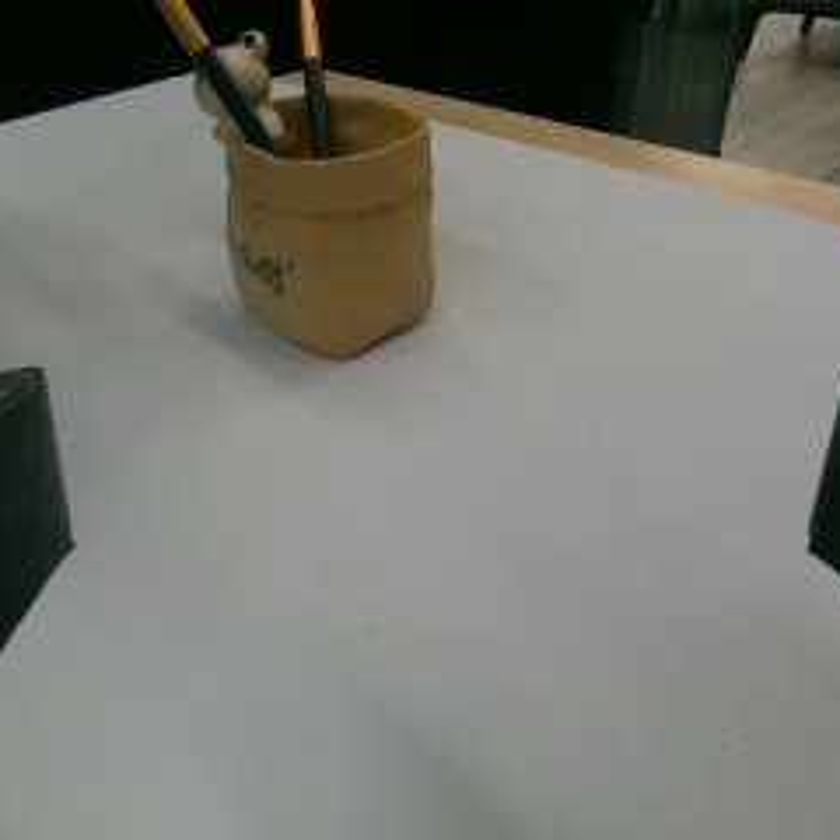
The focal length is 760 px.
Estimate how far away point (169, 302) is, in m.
0.332
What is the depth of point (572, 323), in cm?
30.1
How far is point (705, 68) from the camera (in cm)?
184.6
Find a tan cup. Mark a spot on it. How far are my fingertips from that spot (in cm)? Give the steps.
Where the fingertips would meet: at (457, 463), depth ≈ 11.2 cm
Tan cup: at (330, 218), depth ≈ 25.3 cm
Ahead = object depth - fingertip depth = 25.3 - 11.2 = 14.1 cm
Right of the fingertips ≈ -3.1 cm
Down from the fingertips ≈ -7.3 cm
Straight-line distance = sqrt(ahead^2 + right^2 + down^2) = sqrt(14.1^2 + (-3.1)^2 + (-7.3)^2) = 16.2 cm
